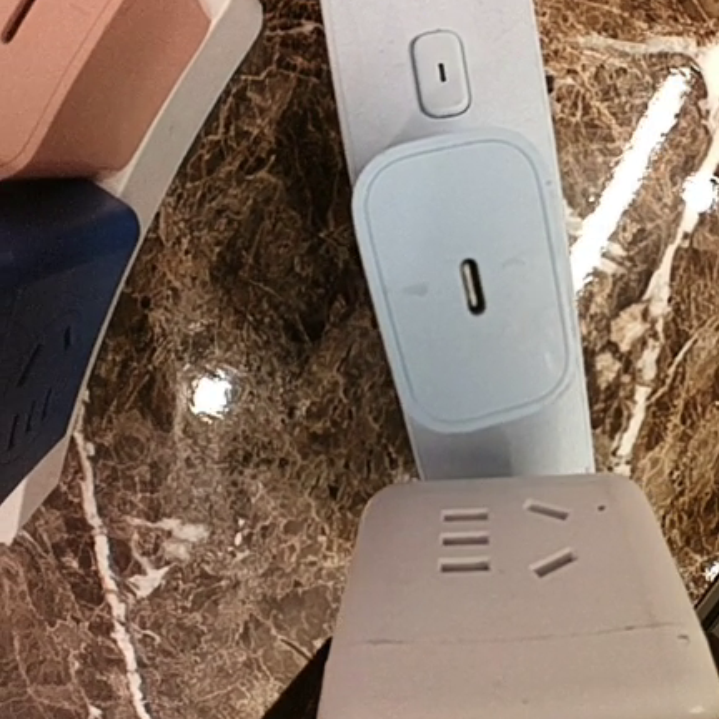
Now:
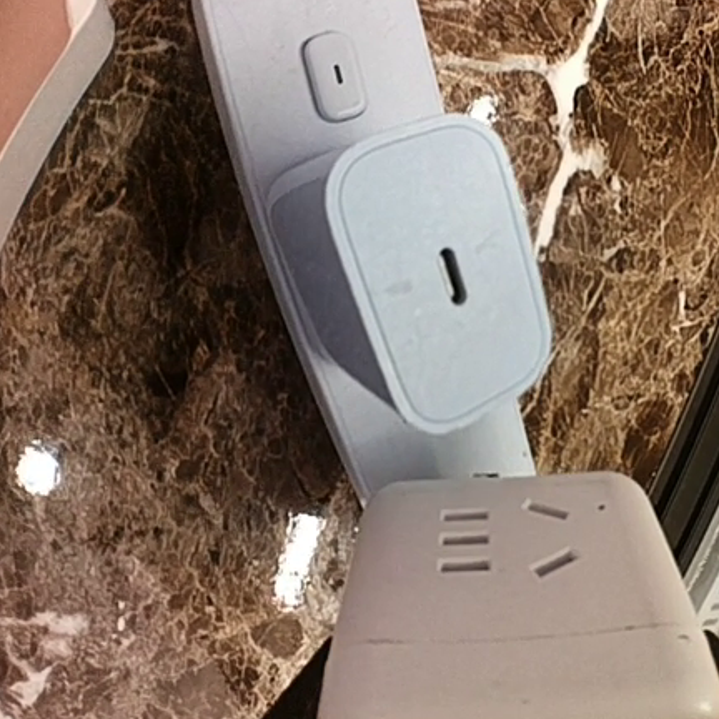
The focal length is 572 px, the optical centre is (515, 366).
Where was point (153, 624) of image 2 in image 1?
[268, 544]
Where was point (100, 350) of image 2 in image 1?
[245, 296]
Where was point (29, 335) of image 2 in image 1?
[182, 278]
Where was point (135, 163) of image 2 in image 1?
[284, 133]
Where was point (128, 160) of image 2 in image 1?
[278, 130]
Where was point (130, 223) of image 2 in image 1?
[278, 186]
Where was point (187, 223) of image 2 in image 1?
[331, 189]
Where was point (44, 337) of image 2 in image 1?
[195, 281]
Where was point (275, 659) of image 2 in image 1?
hidden
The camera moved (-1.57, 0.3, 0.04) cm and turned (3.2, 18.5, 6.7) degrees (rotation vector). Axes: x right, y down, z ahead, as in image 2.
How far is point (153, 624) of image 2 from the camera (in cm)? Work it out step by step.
Match in image 1: (268, 544)
Lens distortion: too large to triangulate
Depth by eye: about 12.5 cm
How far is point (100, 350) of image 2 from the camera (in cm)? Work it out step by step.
Match in image 1: (245, 296)
Lens distortion: too large to triangulate
Depth by eye: about 10.6 cm
